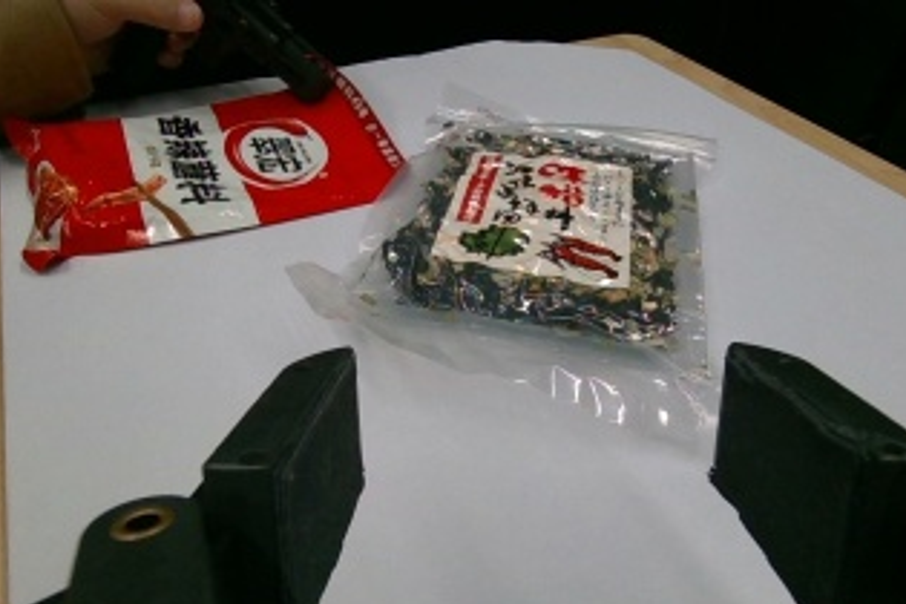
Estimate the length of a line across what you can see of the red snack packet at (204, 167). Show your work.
Real size: about 21.1 cm
Opposite edges: (31, 195), (389, 138)
Apparent size = sqrt((389 - 31)^2 + (195 - 138)^2) = 363 px
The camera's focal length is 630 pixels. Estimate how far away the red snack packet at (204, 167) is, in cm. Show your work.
Depth = focal length * real size / apparent size = 630 * 21.1 / 363 = 36.6 cm
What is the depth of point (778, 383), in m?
0.09
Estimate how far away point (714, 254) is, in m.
0.35
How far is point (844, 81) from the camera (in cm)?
139.3
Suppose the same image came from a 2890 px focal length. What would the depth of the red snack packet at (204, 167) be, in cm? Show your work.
Depth = focal length * real size / apparent size = 2890 * 21.1 / 363 = 168.0 cm
